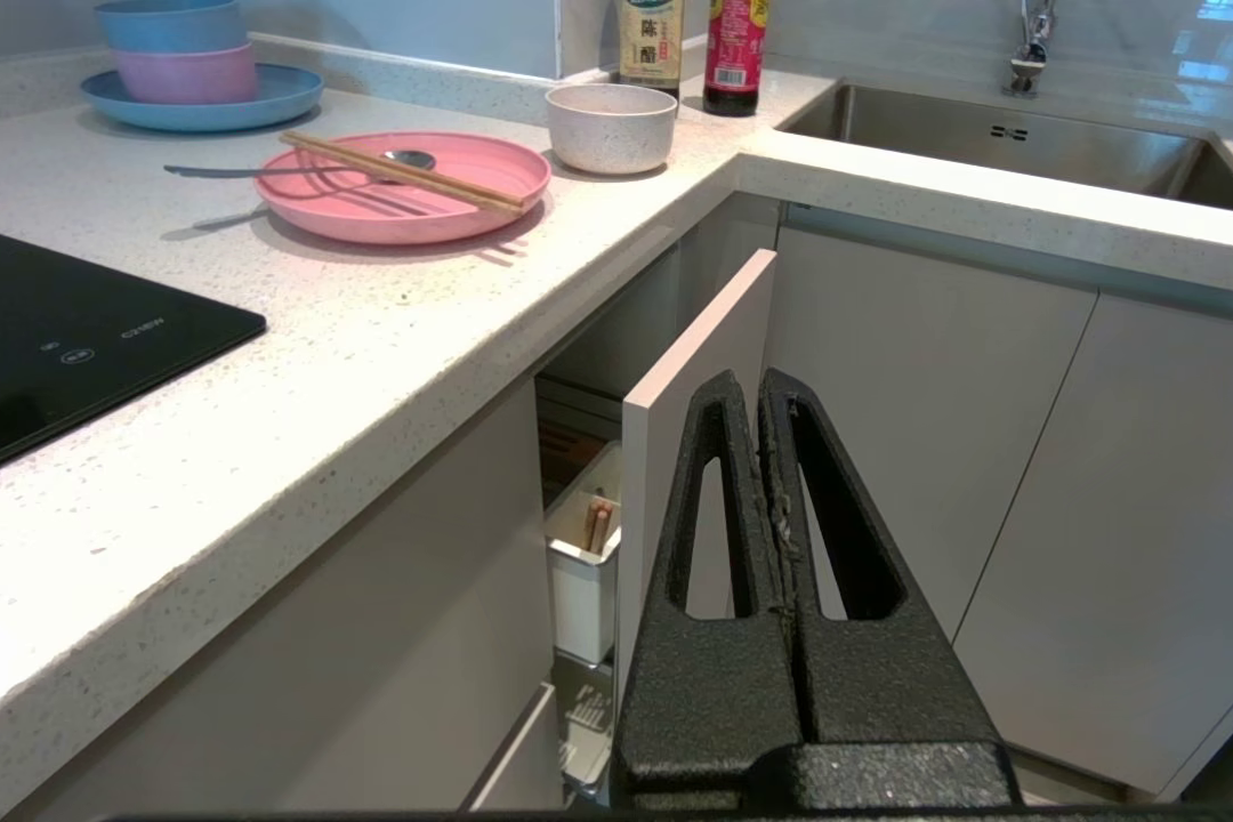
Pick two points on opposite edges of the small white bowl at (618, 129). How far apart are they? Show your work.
Actual span ≈ 10.4 cm
Endpoints: (549, 129), (674, 129)
Span in pixels = 674 - 549 = 125 px
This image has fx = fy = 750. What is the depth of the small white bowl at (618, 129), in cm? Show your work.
Depth = focal length × actual span / span in pixels = 750 × 10.4 / 125 = 62.4 cm
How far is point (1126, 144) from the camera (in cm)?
103.6
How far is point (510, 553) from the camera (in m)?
0.56
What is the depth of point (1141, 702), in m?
0.94
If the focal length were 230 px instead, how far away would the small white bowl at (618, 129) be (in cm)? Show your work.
Depth = focal length × actual span / span in pixels = 230 × 10.4 / 125 = 19.1 cm
